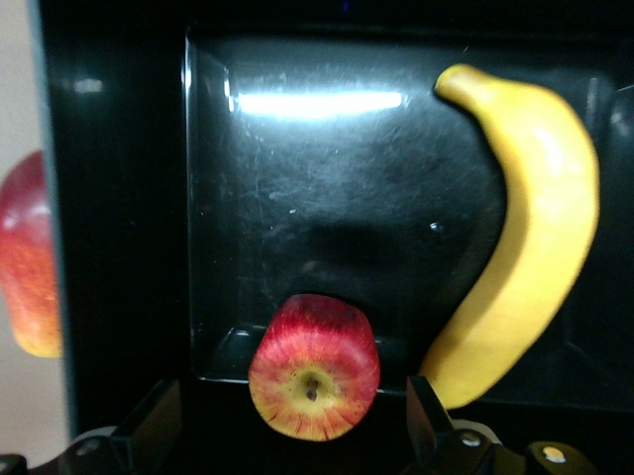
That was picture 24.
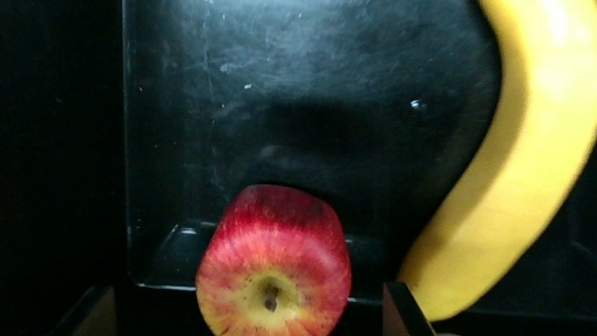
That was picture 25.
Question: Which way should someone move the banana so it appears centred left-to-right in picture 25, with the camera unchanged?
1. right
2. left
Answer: 2.

